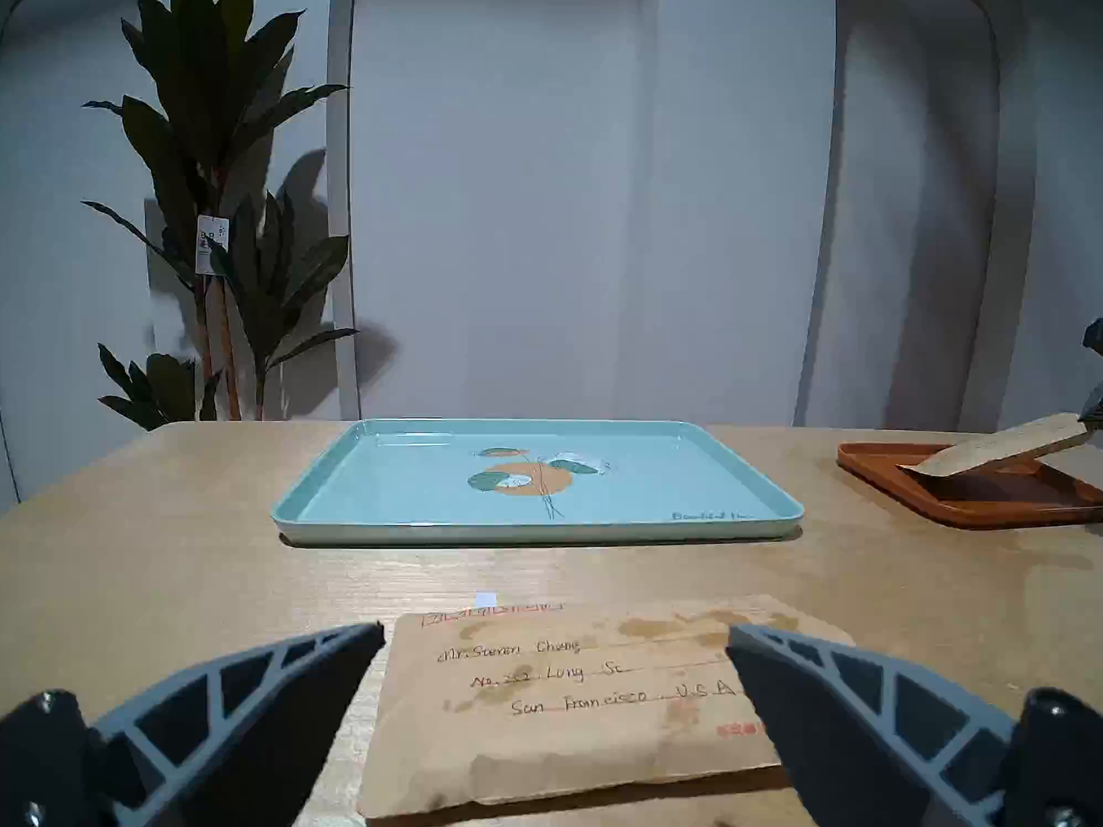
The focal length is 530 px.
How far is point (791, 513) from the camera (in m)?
0.350
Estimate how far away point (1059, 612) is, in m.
0.262
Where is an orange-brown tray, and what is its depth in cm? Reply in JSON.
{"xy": [1012, 510], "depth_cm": 37.2}
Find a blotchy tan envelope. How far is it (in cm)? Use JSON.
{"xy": [580, 708], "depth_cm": 17.1}
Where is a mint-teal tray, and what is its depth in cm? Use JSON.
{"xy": [402, 488], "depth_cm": 38.9}
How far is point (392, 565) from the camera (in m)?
0.291
